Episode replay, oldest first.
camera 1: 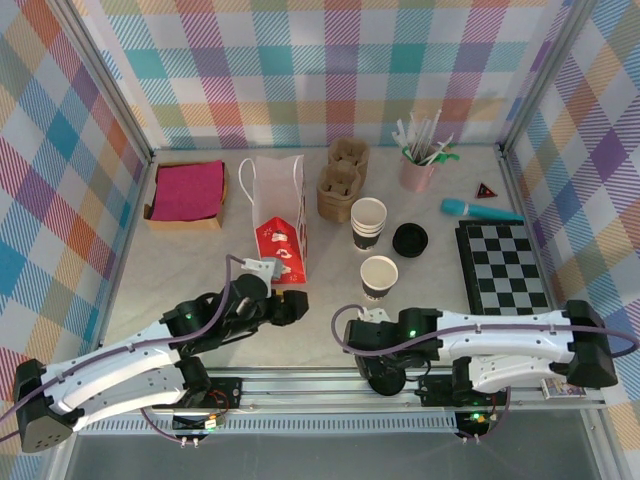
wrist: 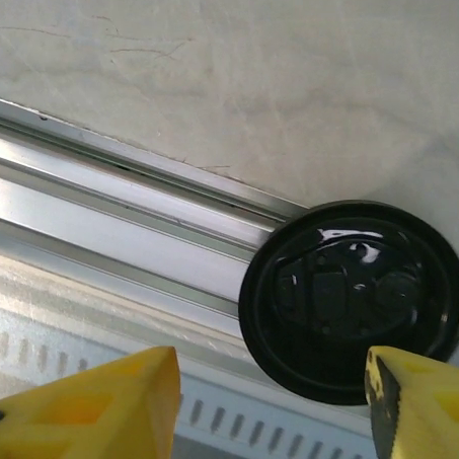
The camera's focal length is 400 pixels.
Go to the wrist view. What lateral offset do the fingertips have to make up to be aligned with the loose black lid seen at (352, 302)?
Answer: right 3.6 centimetres
